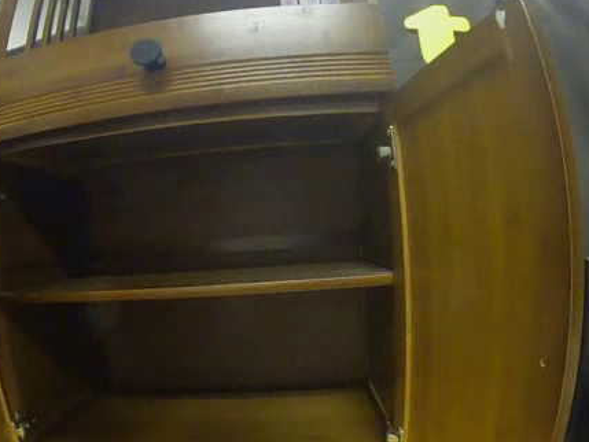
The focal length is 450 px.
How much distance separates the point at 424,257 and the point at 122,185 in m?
0.523

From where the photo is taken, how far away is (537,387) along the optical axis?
211 millimetres

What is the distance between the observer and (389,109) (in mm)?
440

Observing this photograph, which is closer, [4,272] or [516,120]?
[516,120]

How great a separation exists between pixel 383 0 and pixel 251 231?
2.956 ft

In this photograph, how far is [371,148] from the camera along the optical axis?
1.797 ft

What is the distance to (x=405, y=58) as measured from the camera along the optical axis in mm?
1084

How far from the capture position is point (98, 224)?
69.7 cm

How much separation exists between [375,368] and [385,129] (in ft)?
1.342

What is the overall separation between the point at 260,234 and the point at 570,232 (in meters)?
0.555

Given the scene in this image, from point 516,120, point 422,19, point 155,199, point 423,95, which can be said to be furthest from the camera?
point 422,19

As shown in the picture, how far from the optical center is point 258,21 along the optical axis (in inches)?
17.32

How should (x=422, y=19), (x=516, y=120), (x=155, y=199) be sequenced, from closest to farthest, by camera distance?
1. (x=516, y=120)
2. (x=155, y=199)
3. (x=422, y=19)

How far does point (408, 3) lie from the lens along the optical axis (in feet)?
3.604

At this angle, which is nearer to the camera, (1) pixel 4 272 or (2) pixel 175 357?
(1) pixel 4 272

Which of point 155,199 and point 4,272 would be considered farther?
point 155,199

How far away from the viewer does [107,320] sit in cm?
71.3

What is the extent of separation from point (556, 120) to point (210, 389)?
0.714m

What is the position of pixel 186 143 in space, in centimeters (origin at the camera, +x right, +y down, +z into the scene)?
(-13.7, -11.5, 54.5)

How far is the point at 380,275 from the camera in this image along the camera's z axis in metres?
0.458

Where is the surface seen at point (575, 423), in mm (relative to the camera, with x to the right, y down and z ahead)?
(617, 465, 708)

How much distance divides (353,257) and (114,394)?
498 mm

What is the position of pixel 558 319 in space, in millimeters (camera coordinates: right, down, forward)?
(142, 55, 200)
